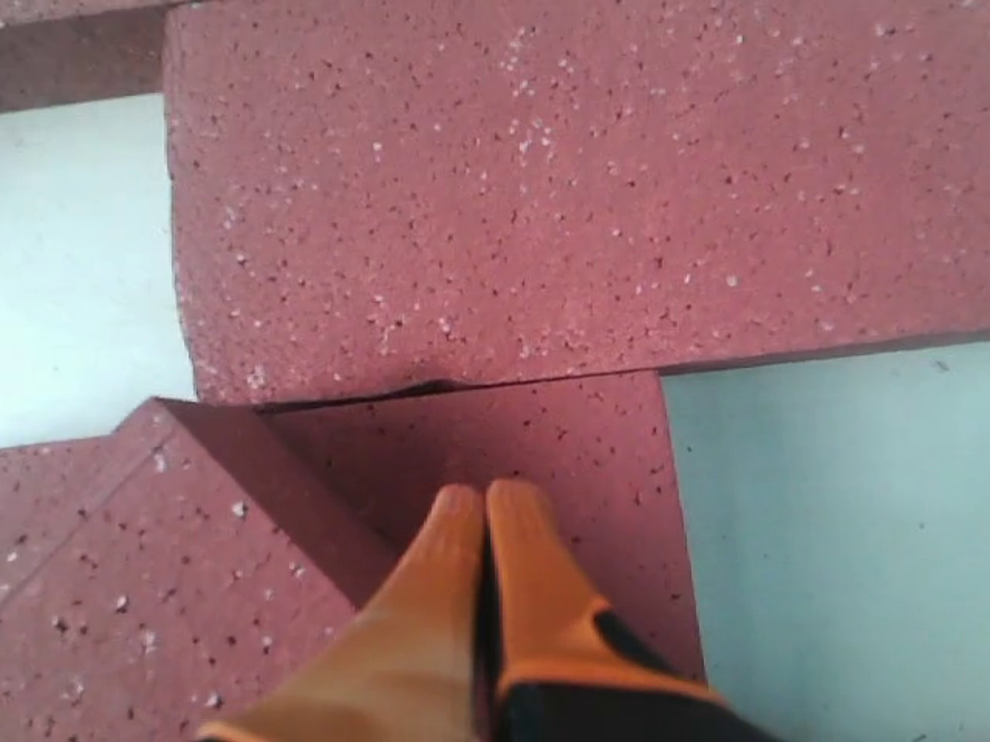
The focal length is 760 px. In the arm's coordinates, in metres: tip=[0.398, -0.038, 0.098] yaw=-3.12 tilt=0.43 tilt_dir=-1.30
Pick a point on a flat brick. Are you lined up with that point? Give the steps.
Flat brick: pixel (526, 441)
Going straight down, the gripper lands at: (516, 482)
Gap right in the image ~ 0.002 m
Gap up in the image ~ 0.010 m
Image right, in the arm's axes = (cos(yaw), sin(yaw)) = (cos(-3.12), sin(-3.12)) = (-1.000, -0.022)
Image up, in the arm's axes = (-sin(yaw), cos(yaw)) = (0.022, -1.000)
Move = gap right * image right + gap up * image up = 0.002 * (-1.000, -0.022) + 0.010 * (0.022, -1.000) = (-0.002, -0.010) m
Goal = tip + move = (0.398, -0.038) + (-0.002, -0.010) = (0.396, -0.048) m
Distance to move = sqrt((-0.002)**2 + (-0.010)**2) = 0.010 m
Lined up (within 0.02 m)? 0.010 < 0.02, so yes
